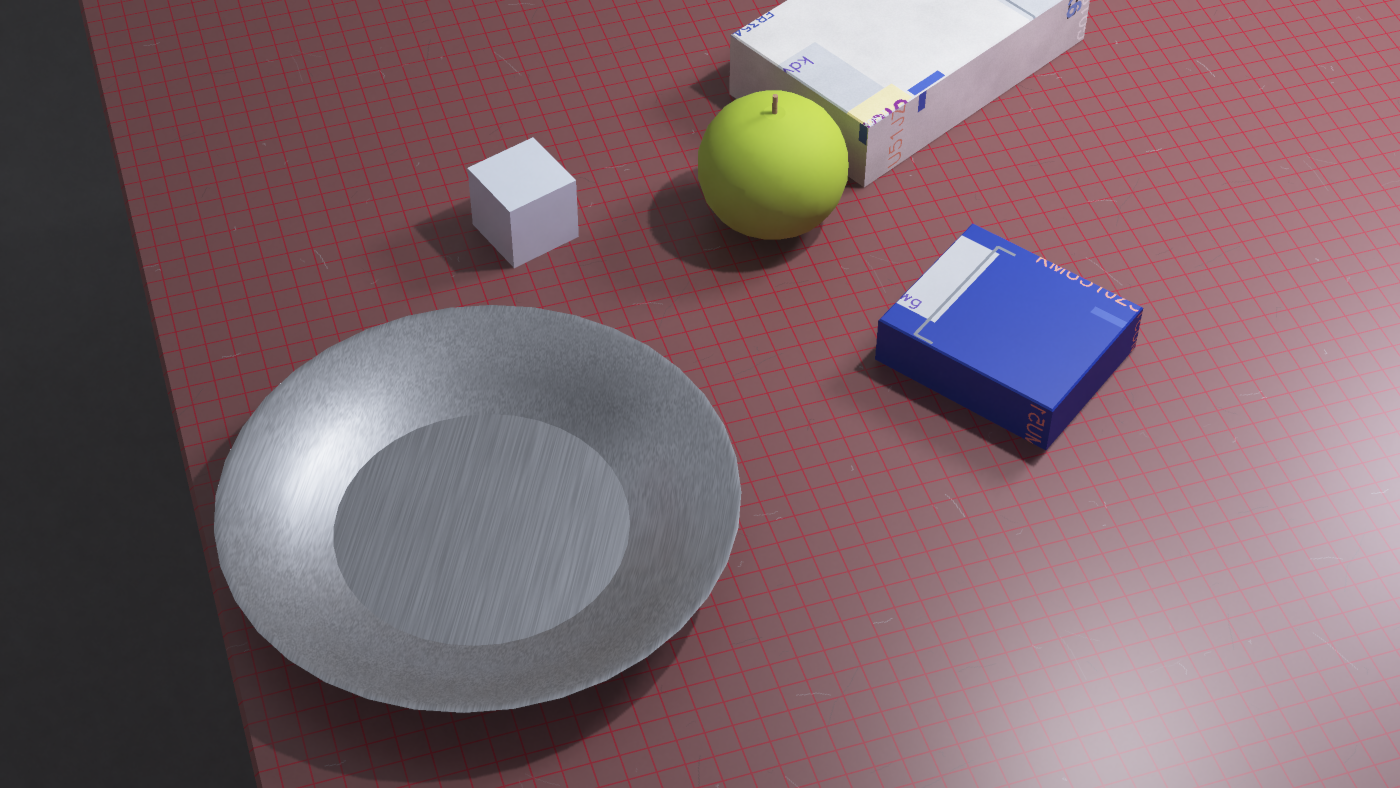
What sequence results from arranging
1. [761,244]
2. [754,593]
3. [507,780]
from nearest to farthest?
[507,780] → [754,593] → [761,244]

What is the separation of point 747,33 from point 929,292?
0.184 metres

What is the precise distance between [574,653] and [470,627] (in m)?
0.048

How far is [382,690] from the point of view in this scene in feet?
3.033

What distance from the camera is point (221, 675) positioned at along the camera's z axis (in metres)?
1.765

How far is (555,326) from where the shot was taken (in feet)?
3.464

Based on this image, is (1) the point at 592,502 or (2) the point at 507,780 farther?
(1) the point at 592,502

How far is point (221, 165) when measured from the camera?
1.159 m

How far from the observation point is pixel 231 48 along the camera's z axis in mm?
1218

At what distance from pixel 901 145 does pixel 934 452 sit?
0.609 feet

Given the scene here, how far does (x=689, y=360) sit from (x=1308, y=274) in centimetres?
29.5

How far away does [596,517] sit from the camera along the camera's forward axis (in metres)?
1.007

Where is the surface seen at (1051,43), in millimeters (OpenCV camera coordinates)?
(178, -177, 1202)

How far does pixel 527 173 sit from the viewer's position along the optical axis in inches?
43.39

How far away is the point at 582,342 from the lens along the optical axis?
3.451ft

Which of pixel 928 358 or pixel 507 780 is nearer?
pixel 507 780

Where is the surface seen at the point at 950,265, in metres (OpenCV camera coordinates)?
(0.113, -0.058, 1.076)
